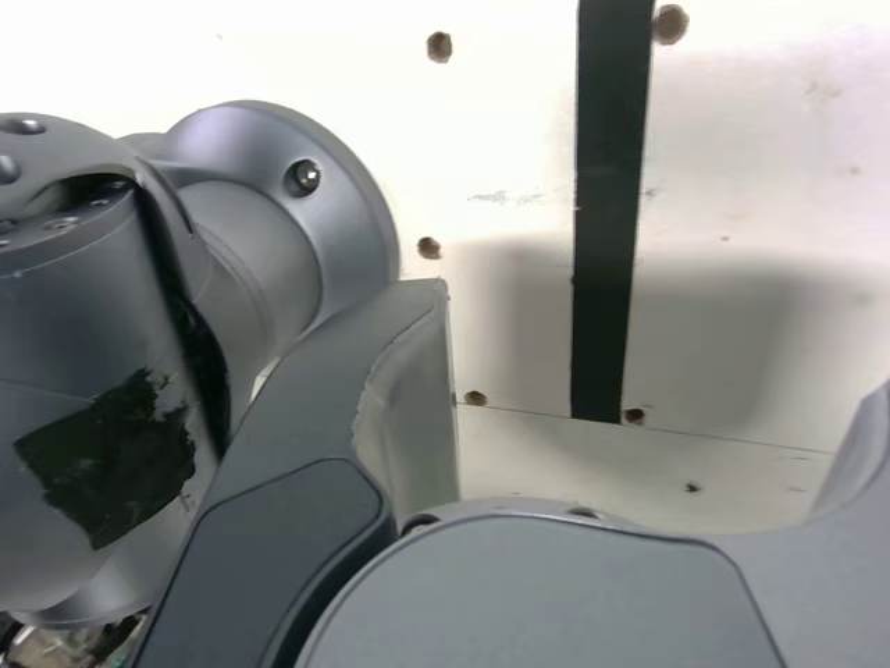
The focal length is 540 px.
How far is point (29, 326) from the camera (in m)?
0.10
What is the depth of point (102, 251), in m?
0.11
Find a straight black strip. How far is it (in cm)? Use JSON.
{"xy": [613, 27], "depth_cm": 14.6}
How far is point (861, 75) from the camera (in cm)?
13.6
